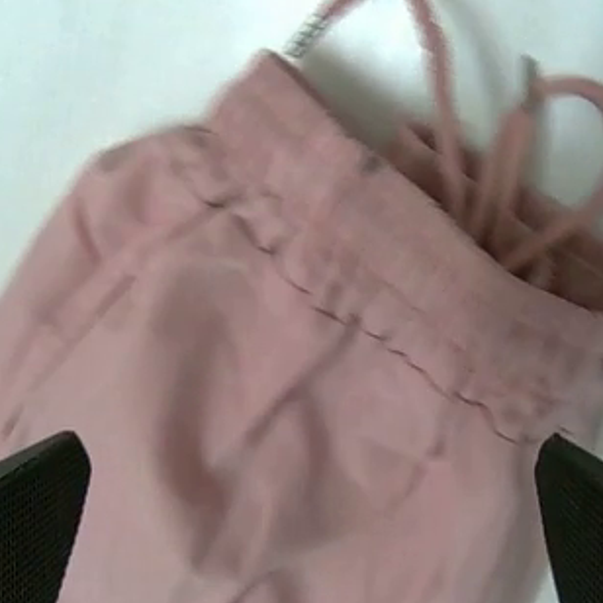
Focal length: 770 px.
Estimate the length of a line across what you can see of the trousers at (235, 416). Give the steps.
True span ~ 24.7 cm
Edges: (10, 280), (531, 596)
Span in pixels = sqrt((531 - 10)**2 + (596 - 280)**2) = 609 px
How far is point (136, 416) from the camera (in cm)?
27.3
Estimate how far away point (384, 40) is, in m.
0.248
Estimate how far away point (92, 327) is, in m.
0.296
